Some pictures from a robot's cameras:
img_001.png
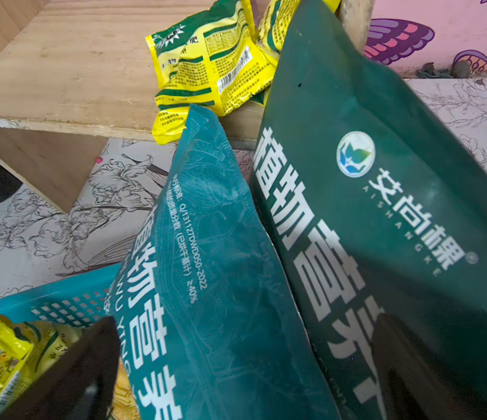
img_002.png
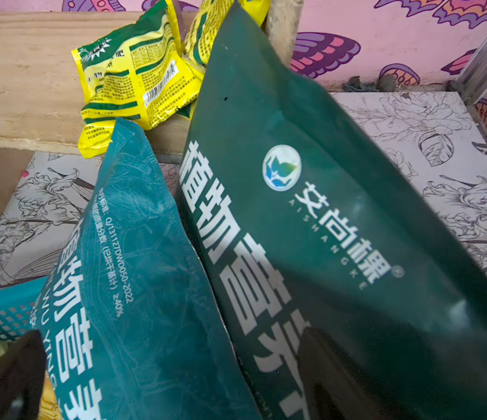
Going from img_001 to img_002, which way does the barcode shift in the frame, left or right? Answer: left
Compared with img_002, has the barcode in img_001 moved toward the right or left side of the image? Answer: right
